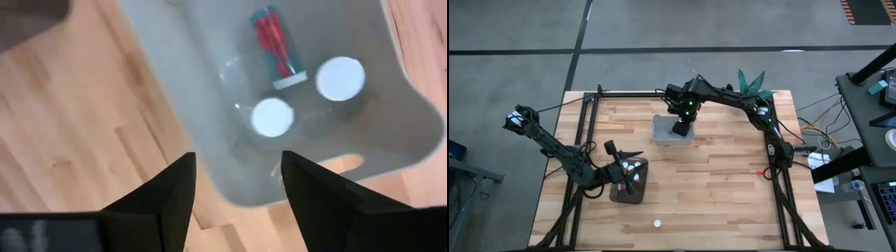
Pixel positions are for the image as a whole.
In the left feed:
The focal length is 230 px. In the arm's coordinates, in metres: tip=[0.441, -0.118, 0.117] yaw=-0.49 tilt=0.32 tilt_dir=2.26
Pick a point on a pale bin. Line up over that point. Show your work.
Pale bin: at (175, 83)
Where the gripper would land: (259, 135)
Offset right in the image ≈ -0.060 m
Offset up in the image ≈ 0.034 m
Image right, in the arm's axes = (cos(yaw), sin(yaw)) = (cos(-0.49), sin(-0.49)) = (0.882, -0.471)
Image up, in the arm's axes = (-sin(yaw), cos(yaw)) = (0.471, 0.882)
Move = offset right × image right + offset up × image up = -0.060 × (0.882, -0.471) + 0.034 × (0.471, 0.882) = (-0.037, 0.058) m
New position = tip + move = (0.441, -0.118) + (-0.037, 0.058) = (0.404, -0.060) m
Length of the move = √((-0.037)² + 0.058²) = 0.069 m
Lined up before moving (within 0.02 m)? 0.069 ≥ 0.02, so no
